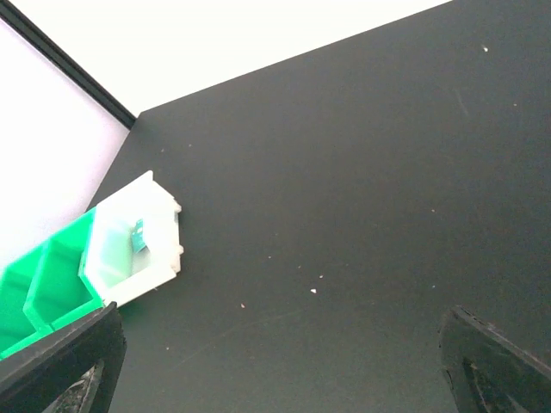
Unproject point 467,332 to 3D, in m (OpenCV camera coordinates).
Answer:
(0.047, 0.030, 0.080)

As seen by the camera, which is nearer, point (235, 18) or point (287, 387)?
point (287, 387)

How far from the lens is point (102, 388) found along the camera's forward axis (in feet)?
0.275

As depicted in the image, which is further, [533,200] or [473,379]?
[533,200]

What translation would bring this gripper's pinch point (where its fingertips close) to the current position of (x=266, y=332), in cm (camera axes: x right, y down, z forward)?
(-0.9, 10.7, 28.2)

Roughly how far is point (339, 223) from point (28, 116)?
73.8cm

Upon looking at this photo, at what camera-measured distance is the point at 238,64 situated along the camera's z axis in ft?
2.414

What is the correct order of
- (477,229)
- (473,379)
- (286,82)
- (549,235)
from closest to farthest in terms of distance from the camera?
1. (473,379)
2. (549,235)
3. (477,229)
4. (286,82)

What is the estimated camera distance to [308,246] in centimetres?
41.2

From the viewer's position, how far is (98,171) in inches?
34.19

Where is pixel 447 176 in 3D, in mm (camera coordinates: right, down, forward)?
(194, -34, 372)

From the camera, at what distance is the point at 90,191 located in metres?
0.845

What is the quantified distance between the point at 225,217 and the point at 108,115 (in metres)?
0.600

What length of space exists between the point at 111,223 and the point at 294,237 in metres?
0.327

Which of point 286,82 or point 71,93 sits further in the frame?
point 71,93

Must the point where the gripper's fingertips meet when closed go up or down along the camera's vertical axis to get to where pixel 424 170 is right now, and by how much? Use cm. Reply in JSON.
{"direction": "up", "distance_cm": 7.6}

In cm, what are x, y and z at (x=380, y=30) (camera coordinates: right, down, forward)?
(19.0, -30.9, 58.3)

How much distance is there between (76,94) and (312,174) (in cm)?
69.8

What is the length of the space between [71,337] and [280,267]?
350 mm

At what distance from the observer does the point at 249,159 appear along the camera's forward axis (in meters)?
0.564

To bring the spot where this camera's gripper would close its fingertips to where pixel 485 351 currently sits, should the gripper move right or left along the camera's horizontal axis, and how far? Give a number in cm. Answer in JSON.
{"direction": "right", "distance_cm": 4.4}

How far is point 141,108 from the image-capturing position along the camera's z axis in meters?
0.930

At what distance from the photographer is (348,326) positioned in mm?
337

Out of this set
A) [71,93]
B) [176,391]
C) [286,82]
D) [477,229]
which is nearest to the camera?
[477,229]

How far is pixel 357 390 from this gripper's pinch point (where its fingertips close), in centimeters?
25.6

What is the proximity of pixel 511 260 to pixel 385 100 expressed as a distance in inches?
11.03

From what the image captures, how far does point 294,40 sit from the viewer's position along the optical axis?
66.1 centimetres
